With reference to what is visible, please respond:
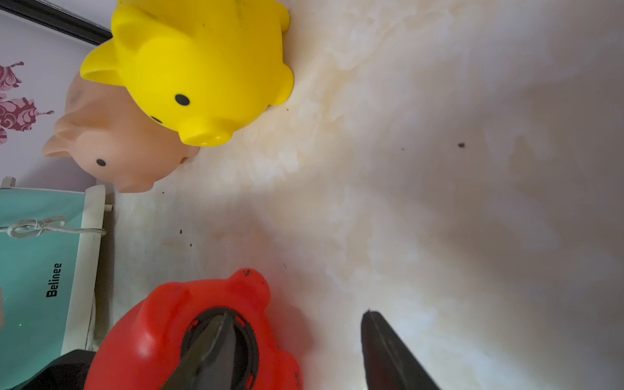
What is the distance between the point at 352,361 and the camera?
15.4 centimetres

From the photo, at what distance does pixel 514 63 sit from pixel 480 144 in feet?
0.11

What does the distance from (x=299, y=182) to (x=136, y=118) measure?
0.15m

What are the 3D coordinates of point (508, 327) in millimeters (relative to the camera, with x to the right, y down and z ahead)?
(78, 49, 114)

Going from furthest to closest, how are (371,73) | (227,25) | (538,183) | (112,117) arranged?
(112,117) > (371,73) > (227,25) > (538,183)

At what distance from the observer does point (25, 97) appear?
47.2 centimetres

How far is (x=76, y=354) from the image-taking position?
0.672ft

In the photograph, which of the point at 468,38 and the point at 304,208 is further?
the point at 304,208

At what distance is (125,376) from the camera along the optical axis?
122 millimetres

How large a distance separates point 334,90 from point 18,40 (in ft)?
2.24

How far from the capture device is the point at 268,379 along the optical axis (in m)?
0.14

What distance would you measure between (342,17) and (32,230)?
0.47 m

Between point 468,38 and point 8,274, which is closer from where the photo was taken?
point 468,38

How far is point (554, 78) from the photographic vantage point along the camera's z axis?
107mm

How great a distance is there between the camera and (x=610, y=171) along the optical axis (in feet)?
0.32

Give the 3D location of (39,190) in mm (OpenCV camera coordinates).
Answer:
(-414, -6, 377)

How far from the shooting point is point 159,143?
227 millimetres

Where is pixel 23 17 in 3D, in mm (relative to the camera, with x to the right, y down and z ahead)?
(-551, -314, 453)

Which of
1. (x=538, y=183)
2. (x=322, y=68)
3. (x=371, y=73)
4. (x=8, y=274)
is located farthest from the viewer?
(x=8, y=274)

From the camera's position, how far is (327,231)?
0.17 m

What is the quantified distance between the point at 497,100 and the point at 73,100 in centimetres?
29.0

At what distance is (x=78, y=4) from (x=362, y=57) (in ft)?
2.16

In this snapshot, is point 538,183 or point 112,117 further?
point 112,117
